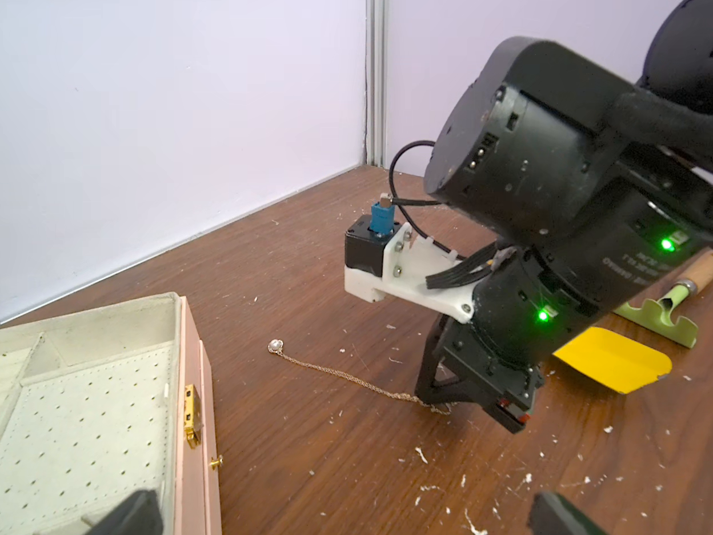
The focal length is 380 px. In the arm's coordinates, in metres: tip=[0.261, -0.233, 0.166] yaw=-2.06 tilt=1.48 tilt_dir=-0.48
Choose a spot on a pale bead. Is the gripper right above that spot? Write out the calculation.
Pale bead: pixel (278, 348)
Spot straight below the gripper: below the picture
Offset right in the picture: about -0.070 m
Offset up in the picture: about 0.214 m
Picture right, in the arm's axes = (cos(yaw), sin(yaw)) = (cos(-2.06), sin(-2.06)) = (-0.470, -0.883)
Picture up, in the arm's axes = (-sin(yaw), cos(yaw)) = (0.883, -0.470)
Move = offset right * picture right + offset up * picture up = -0.070 * (-0.470, -0.883) + 0.214 * (0.883, -0.470) = (0.222, -0.039) m
Goal = tip + move = (0.261, -0.233) + (0.222, -0.039) = (0.483, -0.272) m
Distance to move = sqrt(0.222^2 + (-0.039)^2) = 0.225 m
Lined up (within 0.02 m)? 0.225 >= 0.02, so no
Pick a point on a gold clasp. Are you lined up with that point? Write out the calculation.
Gold clasp: pixel (191, 412)
Spot straight below the gripper: below the picture
Offset right in the picture: about -0.095 m
Offset up in the picture: about 0.095 m
Picture right, in the arm's axes = (cos(yaw), sin(yaw)) = (cos(-2.06), sin(-2.06)) = (-0.470, -0.883)
Picture up, in the arm's axes = (-sin(yaw), cos(yaw)) = (0.883, -0.470)
Move = offset right * picture right + offset up * picture up = -0.095 * (-0.470, -0.883) + 0.095 * (0.883, -0.470) = (0.129, 0.039) m
Goal = tip + move = (0.261, -0.233) + (0.129, 0.039) = (0.390, -0.194) m
Distance to move = sqrt(0.129^2 + 0.039^2) = 0.135 m
Lined up (within 0.02 m)? 0.135 >= 0.02, so no
